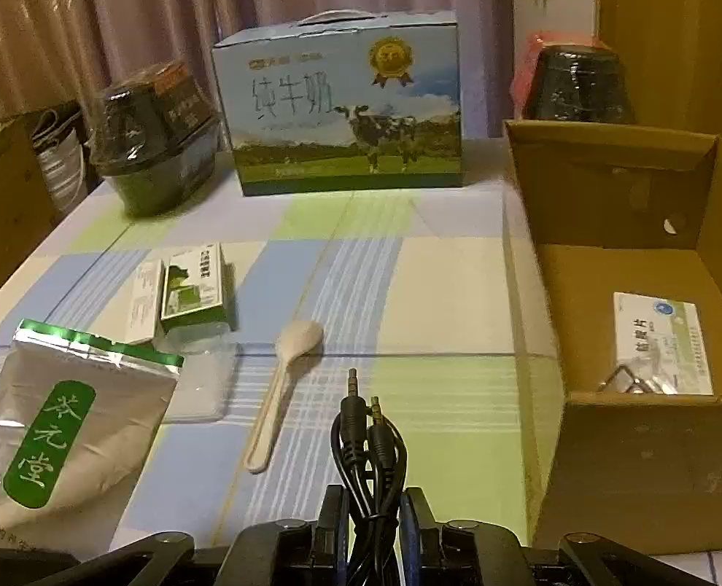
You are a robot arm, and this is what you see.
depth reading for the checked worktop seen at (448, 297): 47.4 centimeters.
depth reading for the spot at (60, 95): 163.3 centimeters.
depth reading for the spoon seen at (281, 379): 39.7 centimeters.
